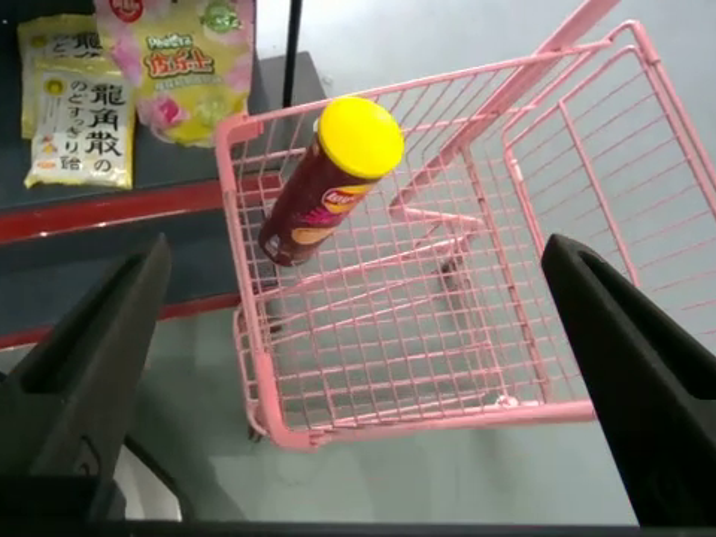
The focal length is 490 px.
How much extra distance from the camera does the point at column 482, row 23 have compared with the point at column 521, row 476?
approximately 42.1 centimeters
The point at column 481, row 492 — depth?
approximately 113.1 centimeters
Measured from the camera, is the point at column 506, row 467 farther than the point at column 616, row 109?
nope
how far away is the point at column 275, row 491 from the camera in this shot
approximately 103.7 centimeters
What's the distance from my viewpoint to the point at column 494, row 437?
approximately 116.8 centimeters
